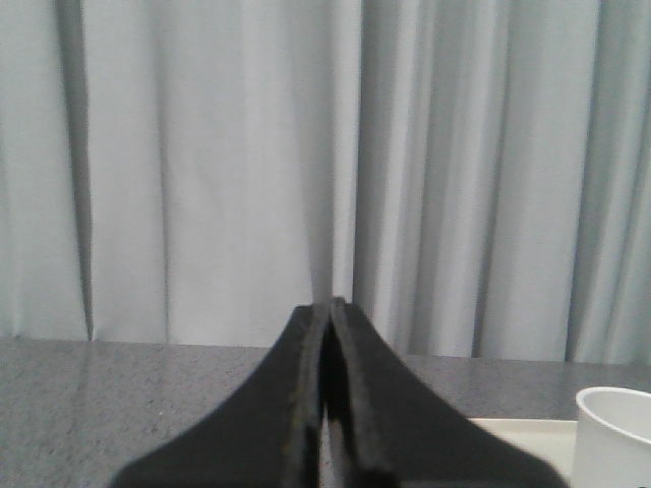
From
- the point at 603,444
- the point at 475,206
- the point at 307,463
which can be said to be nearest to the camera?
the point at 307,463

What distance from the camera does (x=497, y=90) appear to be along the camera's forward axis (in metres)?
0.665

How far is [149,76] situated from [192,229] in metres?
0.188

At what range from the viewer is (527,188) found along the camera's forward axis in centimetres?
69.4

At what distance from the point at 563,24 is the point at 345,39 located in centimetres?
29.7

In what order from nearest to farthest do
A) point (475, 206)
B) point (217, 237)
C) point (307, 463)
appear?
point (307, 463) < point (217, 237) < point (475, 206)

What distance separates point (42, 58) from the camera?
56.2cm

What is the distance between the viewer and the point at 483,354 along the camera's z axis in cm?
72.9

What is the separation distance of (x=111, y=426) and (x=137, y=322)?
20.6 centimetres

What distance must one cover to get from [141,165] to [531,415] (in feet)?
1.671

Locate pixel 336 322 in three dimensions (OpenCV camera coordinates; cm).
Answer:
(0.2, 2.2, 11.0)

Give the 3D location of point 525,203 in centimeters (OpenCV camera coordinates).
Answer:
(27.7, -2.4, 69.6)

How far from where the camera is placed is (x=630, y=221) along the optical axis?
2.330ft

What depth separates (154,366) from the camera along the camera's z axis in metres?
0.556

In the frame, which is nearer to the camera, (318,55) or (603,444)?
(603,444)

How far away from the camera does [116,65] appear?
57.0 cm

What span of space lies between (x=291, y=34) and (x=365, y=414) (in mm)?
594

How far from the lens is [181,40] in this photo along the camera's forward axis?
1.986ft

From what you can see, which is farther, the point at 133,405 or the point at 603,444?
the point at 133,405

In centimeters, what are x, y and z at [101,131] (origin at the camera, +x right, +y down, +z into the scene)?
(-25.8, -10.3, 57.5)

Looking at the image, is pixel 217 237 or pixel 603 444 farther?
pixel 217 237

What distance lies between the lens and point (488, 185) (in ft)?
2.261

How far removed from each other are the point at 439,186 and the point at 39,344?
1.768ft
